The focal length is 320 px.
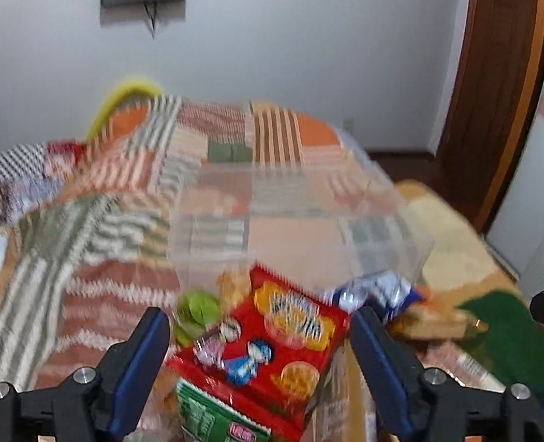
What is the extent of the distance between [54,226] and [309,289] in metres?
0.333

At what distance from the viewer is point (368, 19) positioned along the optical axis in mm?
1550

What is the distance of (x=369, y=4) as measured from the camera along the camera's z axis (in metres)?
1.490

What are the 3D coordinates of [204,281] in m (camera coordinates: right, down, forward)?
(-0.059, 0.053, 0.273)

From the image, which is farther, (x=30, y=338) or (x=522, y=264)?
(x=522, y=264)

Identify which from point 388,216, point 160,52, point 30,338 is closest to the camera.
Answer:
point 30,338

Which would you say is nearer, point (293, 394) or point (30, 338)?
point (293, 394)

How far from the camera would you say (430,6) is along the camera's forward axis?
1586mm

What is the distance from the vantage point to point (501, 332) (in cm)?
27.5

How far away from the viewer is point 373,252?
28.4 centimetres

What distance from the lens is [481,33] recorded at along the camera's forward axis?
1.546m

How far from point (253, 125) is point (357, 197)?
0.458 metres

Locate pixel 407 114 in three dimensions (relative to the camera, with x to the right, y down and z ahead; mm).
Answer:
(981, -774, 2066)

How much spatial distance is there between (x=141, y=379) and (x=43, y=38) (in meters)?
1.671

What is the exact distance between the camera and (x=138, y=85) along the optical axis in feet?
4.446

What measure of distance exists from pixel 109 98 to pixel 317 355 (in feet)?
5.181

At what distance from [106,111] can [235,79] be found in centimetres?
68.1

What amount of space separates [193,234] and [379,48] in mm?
1856

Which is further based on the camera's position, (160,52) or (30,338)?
(160,52)

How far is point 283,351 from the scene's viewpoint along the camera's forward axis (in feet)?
0.633

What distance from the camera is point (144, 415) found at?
0.194m

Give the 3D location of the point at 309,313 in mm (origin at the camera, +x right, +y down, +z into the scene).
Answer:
(28, 67, 225)

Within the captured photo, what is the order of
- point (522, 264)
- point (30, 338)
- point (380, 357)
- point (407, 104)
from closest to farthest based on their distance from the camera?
point (380, 357), point (30, 338), point (522, 264), point (407, 104)
